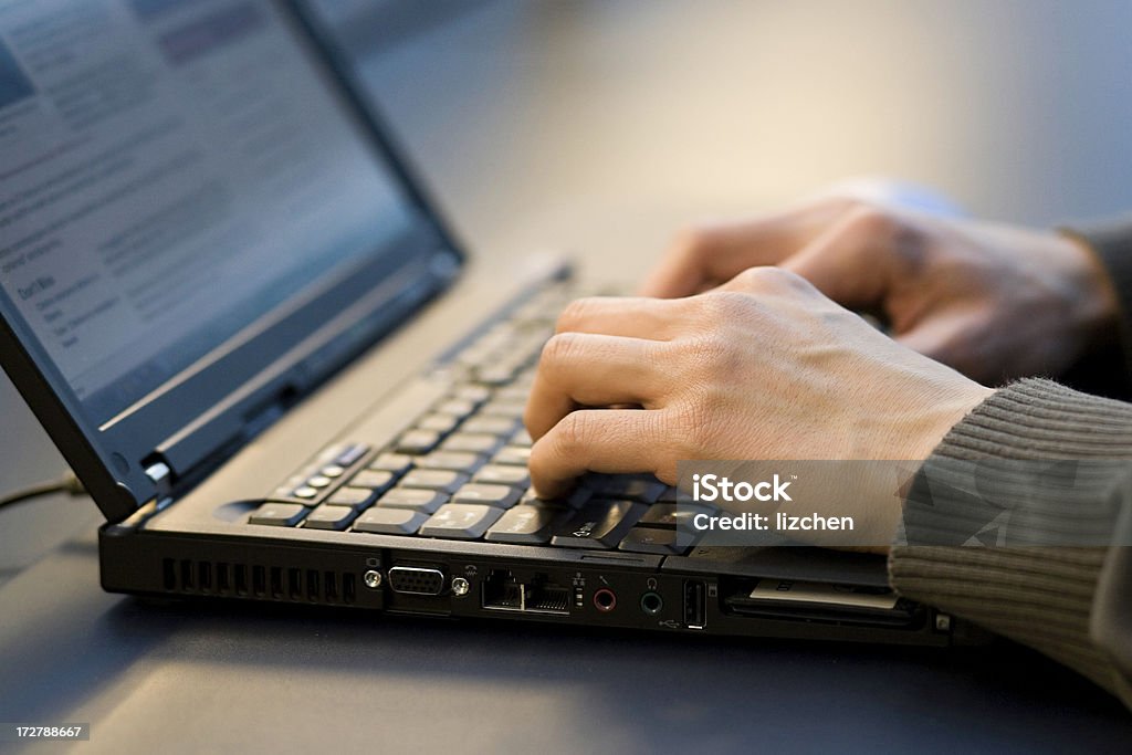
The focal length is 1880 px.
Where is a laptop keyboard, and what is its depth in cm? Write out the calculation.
Location: (475, 467)
Opposite edges: (251, 514), (669, 486)
Size in the image = √((669 - 251)² + (514 - 486)²) = 419 px
Physical size ≈ 13.1 cm
Distance from the camera = focal length · physical size / size in the image = 1880 · 13.1 / 419 = 58.8 cm
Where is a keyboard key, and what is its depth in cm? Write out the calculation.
Location: (597, 524)
Opposite edges: (551, 539), (643, 509)
Size in the image = √((643 - 551)² + (539 - 509)²) = 97 px
Physical size ≈ 2.9 cm
Distance from the camera = focal length · physical size / size in the image = 1880 · 2.9 / 97 = 56.2 cm
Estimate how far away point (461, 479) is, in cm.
59.4
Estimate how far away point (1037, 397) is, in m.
0.543
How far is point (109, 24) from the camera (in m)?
0.666
